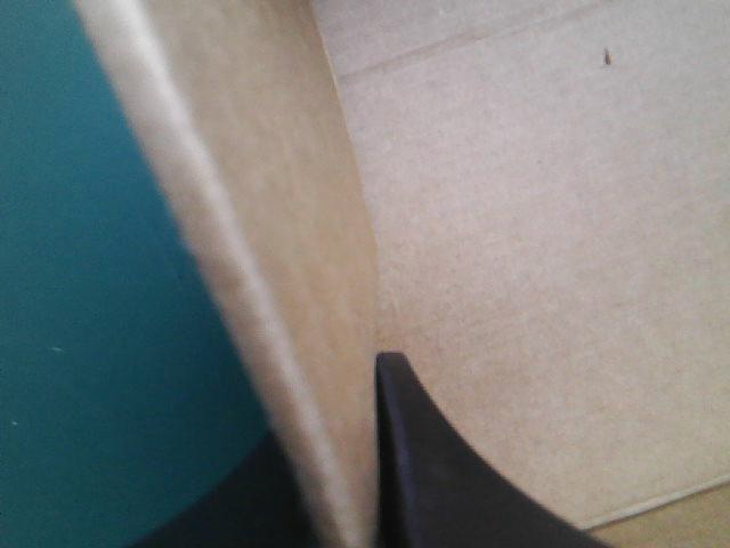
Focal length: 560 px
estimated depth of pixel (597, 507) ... 190 mm.
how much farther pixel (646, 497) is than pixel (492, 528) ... 129 mm.
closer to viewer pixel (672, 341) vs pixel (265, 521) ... Pixel (265, 521).
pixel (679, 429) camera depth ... 189 mm.
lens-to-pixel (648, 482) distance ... 190 mm.
